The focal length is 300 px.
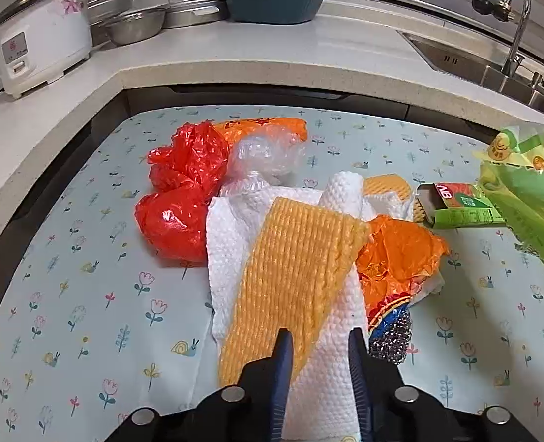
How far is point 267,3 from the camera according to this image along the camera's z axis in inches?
23.40

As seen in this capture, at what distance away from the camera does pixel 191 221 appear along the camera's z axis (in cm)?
23.7

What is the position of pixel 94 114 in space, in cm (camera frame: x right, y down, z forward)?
(-29.1, -17.7, 40.9)

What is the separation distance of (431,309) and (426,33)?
0.954 metres

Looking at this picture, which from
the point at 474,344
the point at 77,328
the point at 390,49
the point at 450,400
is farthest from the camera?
the point at 390,49

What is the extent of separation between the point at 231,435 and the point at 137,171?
1.171 feet

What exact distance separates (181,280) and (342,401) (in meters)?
0.162

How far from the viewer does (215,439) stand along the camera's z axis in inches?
2.21

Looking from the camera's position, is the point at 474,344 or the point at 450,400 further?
the point at 474,344

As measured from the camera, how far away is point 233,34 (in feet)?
1.845

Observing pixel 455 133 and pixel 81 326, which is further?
pixel 455 133

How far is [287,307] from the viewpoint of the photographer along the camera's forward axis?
0.487 feet

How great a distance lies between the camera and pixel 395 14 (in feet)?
2.448

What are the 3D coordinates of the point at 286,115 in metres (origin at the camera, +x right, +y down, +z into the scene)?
(0.017, -0.159, 0.437)

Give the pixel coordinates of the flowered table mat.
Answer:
(72, 332)

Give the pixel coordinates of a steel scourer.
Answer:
(389, 332)

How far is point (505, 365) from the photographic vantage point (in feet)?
0.575

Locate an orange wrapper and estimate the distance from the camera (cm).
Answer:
(396, 252), 19.3 cm

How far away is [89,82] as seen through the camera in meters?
0.426

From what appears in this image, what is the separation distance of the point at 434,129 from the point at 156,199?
1.396ft
